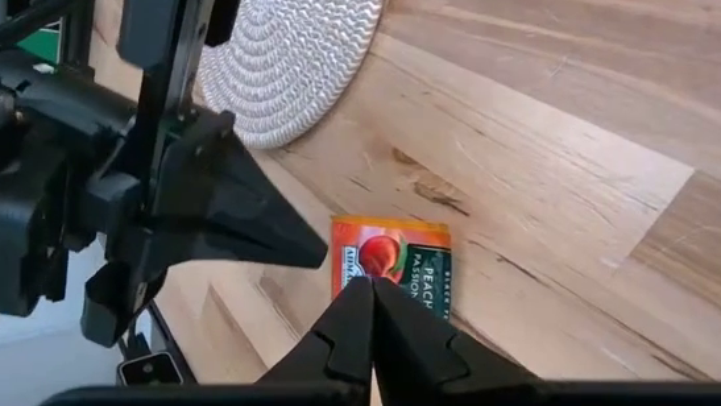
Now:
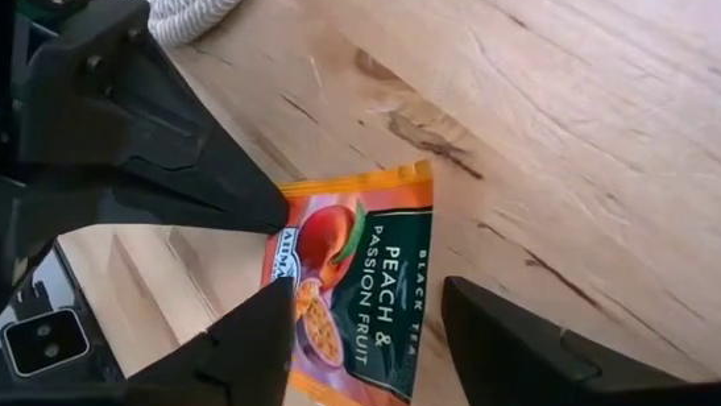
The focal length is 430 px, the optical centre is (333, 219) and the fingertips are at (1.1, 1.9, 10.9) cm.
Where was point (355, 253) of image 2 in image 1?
[404, 269]
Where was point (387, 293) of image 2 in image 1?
[428, 293]
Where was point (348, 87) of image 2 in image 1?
[389, 170]
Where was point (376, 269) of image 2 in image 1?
[419, 280]
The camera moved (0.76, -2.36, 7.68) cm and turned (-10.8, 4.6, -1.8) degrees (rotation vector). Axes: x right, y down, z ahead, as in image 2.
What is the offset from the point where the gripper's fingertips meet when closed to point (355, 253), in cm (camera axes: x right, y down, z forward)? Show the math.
Same point in image 1: (404, 269)
Lens distortion: small
Without the rotation = (404, 269) rotated by (10.8, -4.6, 1.8) degrees = (368, 189)
Shift in y = 189 - 253 = -64 px
Pixels from centre = 189 - 219 = -30 px
Depth = (focal length × move down - pixels from centre × move ahead) / shift = (430 × (-2.36) - (-30) × 7.68) / (-64) = (-1014.8 - (-230.4)) / (-64) = -784.4 / (-64) = 12.3 cm
Right of the camera = (x - centre x) × depth / focal length = (355 - 333) × 12.3 / 430 = 0.6 cm
Down from the camera = (y - centre y) × depth / focal length = (253 - 219) × 12.3 / 430 = 1.0 cm
From the fingertips = (right, down, depth) - fingertips = (0.6, 1.0, 12.3) - (1.1, 1.9, 10.9) = (-0.5, -0.9, 1.4) cm
Between the fingers? no
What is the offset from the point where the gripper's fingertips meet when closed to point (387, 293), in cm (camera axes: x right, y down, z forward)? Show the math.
Same point in image 1: (428, 293)
Lens distortion: small
Without the rotation = (428, 293) rotated by (10.8, -4.6, 1.8) degrees = (390, 213)
Shift in y = 213 - 293 = -80 px
Pixels from centre = 213 - 219 = -6 px
Depth = (focal length × move down - pixels from centre × move ahead) / shift = (430 × (-2.36) - (-6) × 7.68) / (-80) = (-1014.8 - (-46.08)) / (-80) = -968.72 / (-80) = 12.1 cm
Right of the camera = (x - centre x) × depth / focal length = (387 - 333) × 12.1 / 430 = 1.5 cm
Down from the camera = (y - centre y) × depth / focal length = (293 - 219) × 12.1 / 430 = 2.1 cm
From the fingertips = (right, down, depth) - fingertips = (1.5, 2.1, 12.1) - (1.1, 1.9, 10.9) = (0.4, 0.2, 1.2) cm
Between the fingers? maybe
